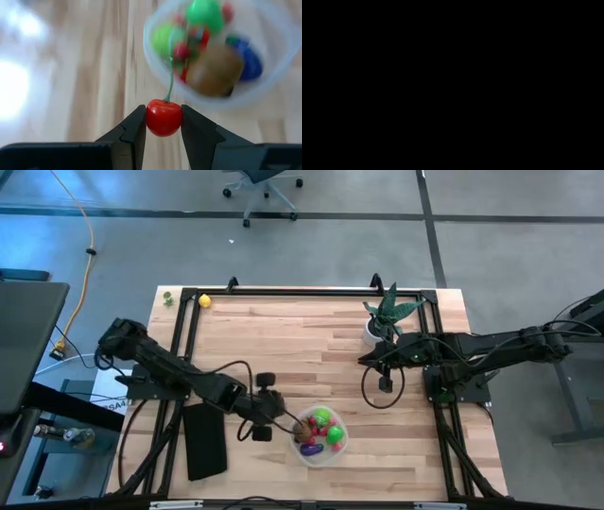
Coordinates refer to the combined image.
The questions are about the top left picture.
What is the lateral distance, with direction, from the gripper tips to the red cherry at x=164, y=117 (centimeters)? 0.3cm to the left.
